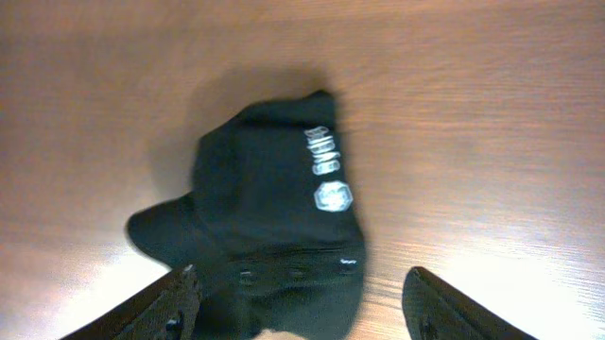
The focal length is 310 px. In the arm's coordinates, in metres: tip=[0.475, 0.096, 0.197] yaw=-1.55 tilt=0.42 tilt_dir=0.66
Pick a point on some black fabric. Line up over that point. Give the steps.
Black fabric: at (263, 227)
Where the gripper would land: (355, 185)
Offset right in the picture ≈ -0.076 m
Offset up in the picture ≈ -0.032 m
Picture right, in the arm's axes = (cos(yaw), sin(yaw)) = (cos(-1.55), sin(-1.55)) = (0.021, -1.000)
Picture up, in the arm's axes = (-sin(yaw), cos(yaw)) = (1.000, 0.021)
Move = offset right · picture right + offset up · picture up = -0.076 · (0.021, -1.000) + (-0.032) · (1.000, 0.021) = (-0.034, 0.075) m
New position = tip + move = (0.475, 0.096) + (-0.034, 0.075) = (0.441, 0.171) m
Distance to move = √((-0.034)² + 0.075²) = 0.082 m
Lined up already (within 0.02 m)? 0.082 ≥ 0.02, so no
